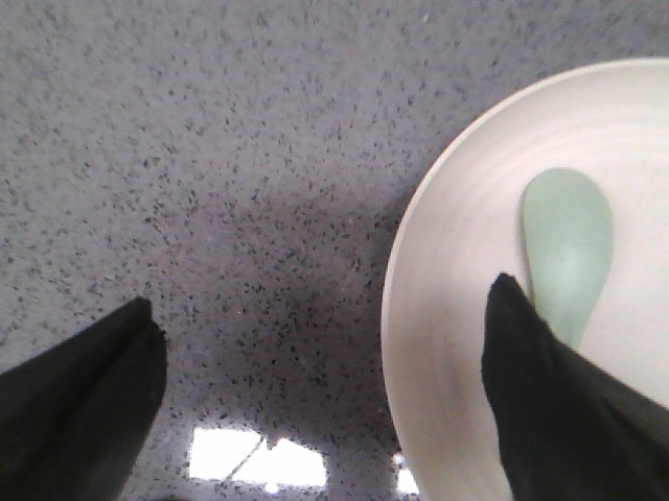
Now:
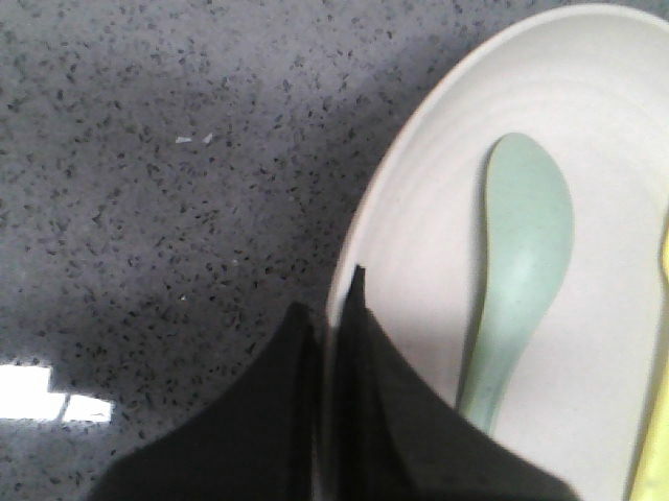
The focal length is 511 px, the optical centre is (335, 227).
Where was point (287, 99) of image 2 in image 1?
[381, 97]
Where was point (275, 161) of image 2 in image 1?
[375, 142]
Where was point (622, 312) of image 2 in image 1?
out of view
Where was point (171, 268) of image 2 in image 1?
[306, 226]
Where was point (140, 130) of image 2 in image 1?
[279, 134]
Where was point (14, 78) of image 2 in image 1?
[198, 111]
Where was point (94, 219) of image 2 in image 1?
[252, 196]
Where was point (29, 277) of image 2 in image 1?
[214, 237]
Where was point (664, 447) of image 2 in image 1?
out of view
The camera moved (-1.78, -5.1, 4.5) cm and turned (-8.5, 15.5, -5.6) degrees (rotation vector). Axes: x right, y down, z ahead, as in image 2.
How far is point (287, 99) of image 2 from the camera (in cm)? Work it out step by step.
Same point in image 1: (381, 97)
Lens distortion: small
Without the rotation = (381, 97) rotated by (8.5, -15.5, 5.6) degrees = (258, 9)
Shift in y = 9 − 99 = -90 px
Pixels from centre = 9 − 227 = -218 px
Depth = (focal length × move down − pixels from centre × move ahead) ÷ shift = (511 × (-5.1) − (-218) × 4.5) ÷ (-90) = (-2606.1 − (-981)) ÷ (-90) = -1625.1 ÷ (-90) = 18.1 cm
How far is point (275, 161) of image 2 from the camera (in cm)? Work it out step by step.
Same point in image 1: (375, 142)
Lens distortion: small
Without the rotation = (375, 142) rotated by (8.5, -15.5, 5.6) degrees = (247, 57)
Shift in y = 57 − 161 = -104 px
Pixels from centre = 57 − 227 = -170 px
Depth = (focal length × move down − pixels from centre × move ahead) ÷ shift = (511 × (-5.1) − (-170) × 4.5) ÷ (-104) = (-2606.1 − (-765)) ÷ (-104) = -1841.1 ÷ (-104) = 17.7 cm
